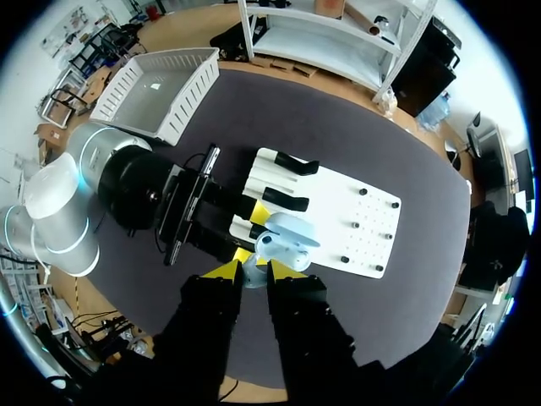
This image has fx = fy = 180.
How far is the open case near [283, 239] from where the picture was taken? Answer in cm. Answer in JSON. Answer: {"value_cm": 14.3}
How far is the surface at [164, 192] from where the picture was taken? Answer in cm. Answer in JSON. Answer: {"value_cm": 14.7}
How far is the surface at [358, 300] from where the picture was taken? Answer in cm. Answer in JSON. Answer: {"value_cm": 25.6}
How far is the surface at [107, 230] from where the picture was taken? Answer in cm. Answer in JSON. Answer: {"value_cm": 30.7}
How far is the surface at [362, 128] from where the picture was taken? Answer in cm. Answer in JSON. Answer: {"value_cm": 30.9}
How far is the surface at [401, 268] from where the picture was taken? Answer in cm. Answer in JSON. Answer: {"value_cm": 25.6}
